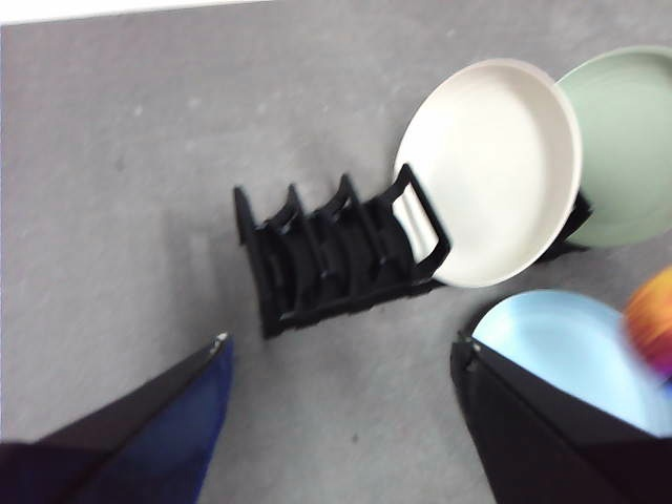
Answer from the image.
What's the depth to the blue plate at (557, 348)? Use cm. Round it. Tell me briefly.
From the viewpoint of this photo, the blue plate at (557, 348) is 46 centimeters away.
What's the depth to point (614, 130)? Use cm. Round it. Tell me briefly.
From the viewpoint of this photo, point (614, 130) is 50 centimeters away.
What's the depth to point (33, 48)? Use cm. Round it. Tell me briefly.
From the viewpoint of this photo, point (33, 48) is 62 centimeters away.
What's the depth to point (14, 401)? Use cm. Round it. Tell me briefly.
From the viewpoint of this photo, point (14, 401) is 39 centimeters away.
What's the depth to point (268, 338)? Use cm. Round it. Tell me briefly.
From the viewpoint of this photo, point (268, 338) is 44 centimeters away.
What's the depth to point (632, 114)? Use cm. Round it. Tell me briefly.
From the viewpoint of this photo, point (632, 114) is 49 centimeters away.
